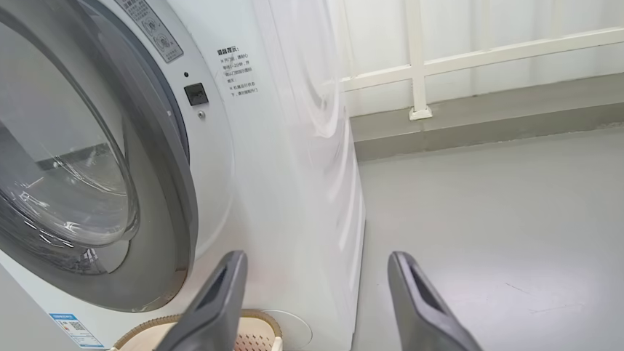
Prompt: Need depth of the white railing at pixel <495, 51> from the camera. I need it in m. Round it.
Response: 1.25 m.

Prompt: Need depth of the surface at <553, 109> from the camera. I need it in m. Round it.
Response: 1.15 m.

Prompt: Need depth of the surface at <504, 226> from the camera. I need it in m. Round it.
Response: 0.82 m.

Prompt: Need depth of the surface at <556, 161> from the camera. I need it in m. Round it.
Response: 1.02 m.

Prompt: Need depth of the surface at <220, 114> from the camera. I need it in m. Round it.
Response: 0.43 m.

